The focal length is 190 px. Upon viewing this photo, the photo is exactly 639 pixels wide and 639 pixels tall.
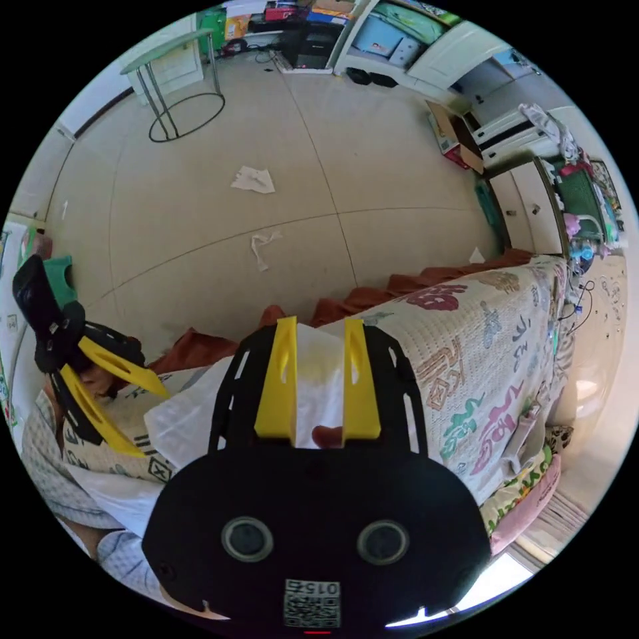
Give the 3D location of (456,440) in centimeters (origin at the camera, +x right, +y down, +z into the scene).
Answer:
(18.4, 15.7, 17.7)

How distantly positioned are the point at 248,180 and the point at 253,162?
0.08 metres

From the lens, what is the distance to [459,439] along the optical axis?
0.18m

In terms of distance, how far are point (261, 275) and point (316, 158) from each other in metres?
0.47

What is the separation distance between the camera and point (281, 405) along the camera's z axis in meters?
0.07

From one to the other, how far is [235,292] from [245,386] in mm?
501

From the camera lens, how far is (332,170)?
534 mm

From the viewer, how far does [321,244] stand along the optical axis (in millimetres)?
554

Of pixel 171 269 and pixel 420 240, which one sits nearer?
pixel 171 269

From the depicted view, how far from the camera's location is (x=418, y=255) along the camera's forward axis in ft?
2.09

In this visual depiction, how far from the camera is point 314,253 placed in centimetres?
55.1

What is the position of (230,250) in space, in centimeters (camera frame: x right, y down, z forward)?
(-25.8, -21.1, 49.7)

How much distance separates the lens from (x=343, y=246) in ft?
1.86

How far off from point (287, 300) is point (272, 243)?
17.7 centimetres

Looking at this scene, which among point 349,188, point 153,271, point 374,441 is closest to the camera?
point 374,441

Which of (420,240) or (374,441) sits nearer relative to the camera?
(374,441)

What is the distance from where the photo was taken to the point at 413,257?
631 mm

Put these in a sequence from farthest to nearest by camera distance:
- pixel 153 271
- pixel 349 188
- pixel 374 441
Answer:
1. pixel 349 188
2. pixel 153 271
3. pixel 374 441

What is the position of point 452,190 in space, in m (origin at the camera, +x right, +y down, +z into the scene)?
(0.694, -0.674, 0.661)

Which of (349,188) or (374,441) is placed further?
(349,188)

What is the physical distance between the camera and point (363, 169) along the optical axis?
55.7 cm

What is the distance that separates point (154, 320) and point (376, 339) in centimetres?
66.0

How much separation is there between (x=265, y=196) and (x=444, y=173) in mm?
915
